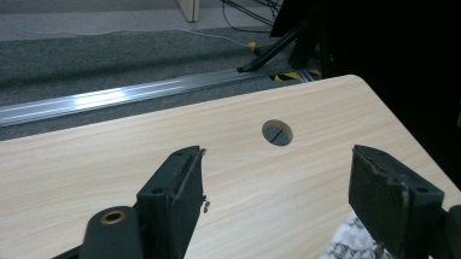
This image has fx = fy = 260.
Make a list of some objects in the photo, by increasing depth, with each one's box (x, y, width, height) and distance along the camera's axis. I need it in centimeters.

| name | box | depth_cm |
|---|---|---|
| silver metal rail | [0, 63, 292, 63] | 93.8 |
| black tripod stand | [238, 0, 96, 78] | 124.9 |
| silver metal rail | [296, 69, 19, 14] | 145.1 |

